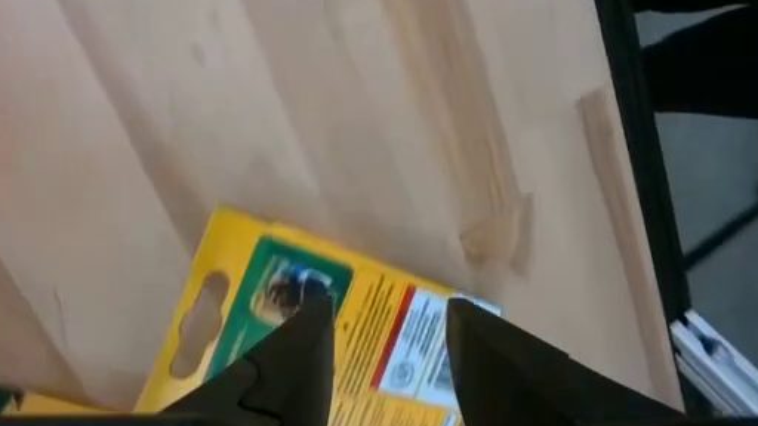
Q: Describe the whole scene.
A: A camera looks down past two dark gripper fingers at a pale tan surface with darker brownish streaks and patches. A flat package with printed panels lies on the surface near the fingers. Along the right side there is a dark edge, with a grey area and some dark shapes beyond it.
Q: In the gripper's frame of reference, is the flat yellow-and-green crayon box at pixel (367, 349) up or down from the jaws' axis, and how much, in cm? Use a full sentence.
A: To line the gripper up with the flat yellow-and-green crayon box at pixel (367, 349) in its own frame, it must move 3.4 centimetres down.
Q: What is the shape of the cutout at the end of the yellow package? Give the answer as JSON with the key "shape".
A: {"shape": "elongated slot"}
Q: Along the approach vector, what's the offset from the TCP to the flat yellow-and-green crayon box at pixel (367, 349), in cm? Use a full sentence.
A: The axial distance from the jaws to the flat yellow-and-green crayon box at pixel (367, 349) is 3.7 centimetres.
Q: Lateral offset, tool tip to the flat yellow-and-green crayon box at pixel (367, 349), in cm? Use a full sentence.
A: The sideways correction needed to align the end effector with the flat yellow-and-green crayon box at pixel (367, 349) is 0.4 centimetres left.
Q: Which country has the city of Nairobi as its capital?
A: Nairobi is the capital of Kenya.
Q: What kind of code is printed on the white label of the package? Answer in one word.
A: Barcode
